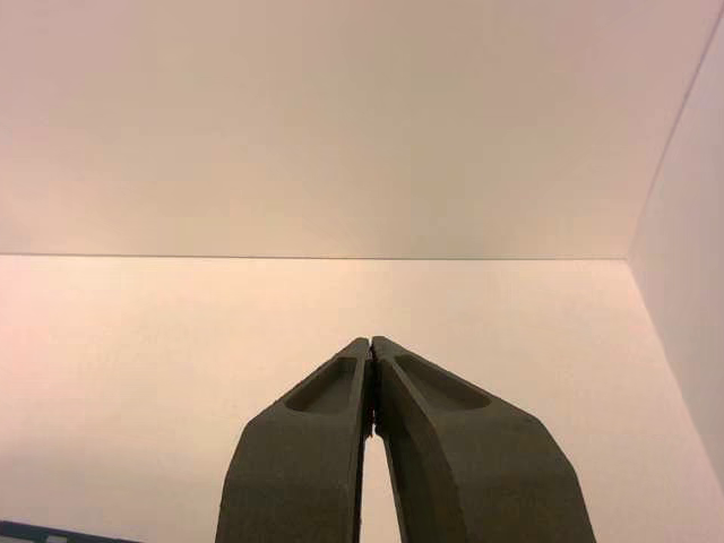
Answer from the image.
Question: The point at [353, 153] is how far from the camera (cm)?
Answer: I'd estimate 57.5 cm.

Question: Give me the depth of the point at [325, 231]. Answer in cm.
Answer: I'd say 65.8 cm.

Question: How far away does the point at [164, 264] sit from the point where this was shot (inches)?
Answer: 27.6 in or so.

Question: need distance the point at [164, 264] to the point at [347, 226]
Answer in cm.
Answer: 28.2 cm or so.

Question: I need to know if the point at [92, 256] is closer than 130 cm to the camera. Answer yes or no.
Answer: Yes.

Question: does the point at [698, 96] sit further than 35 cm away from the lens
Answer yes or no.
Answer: Yes.

